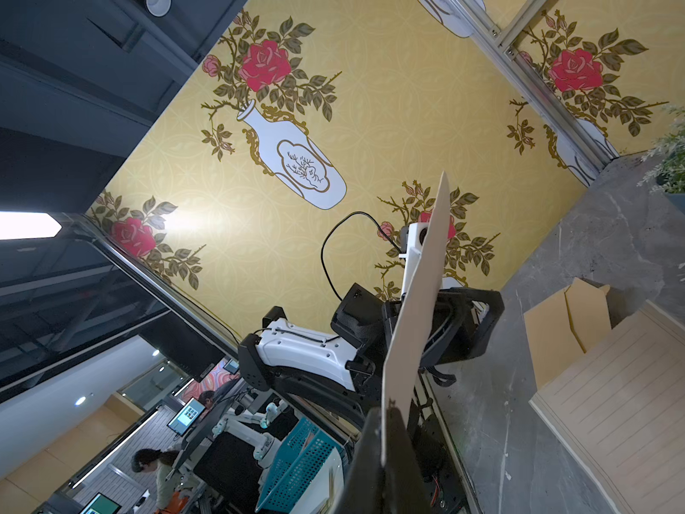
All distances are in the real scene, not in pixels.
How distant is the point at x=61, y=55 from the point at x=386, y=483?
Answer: Roughly 263.2cm
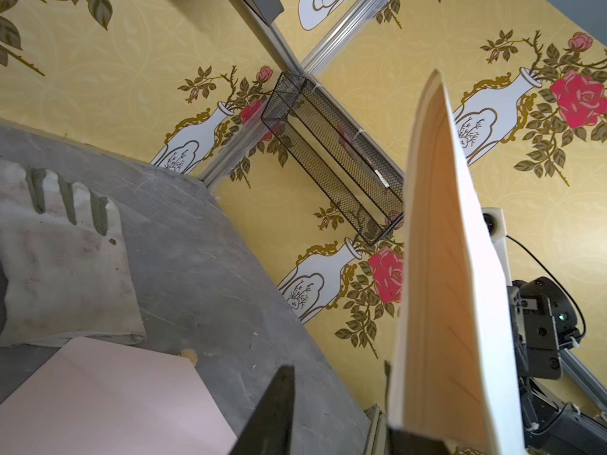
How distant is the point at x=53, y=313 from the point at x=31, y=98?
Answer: Roughly 35.6cm
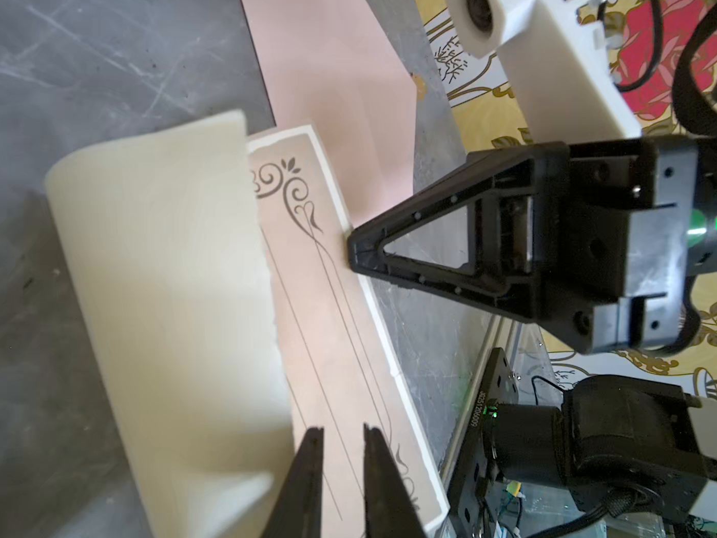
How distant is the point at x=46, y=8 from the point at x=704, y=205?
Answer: Roughly 24.8cm
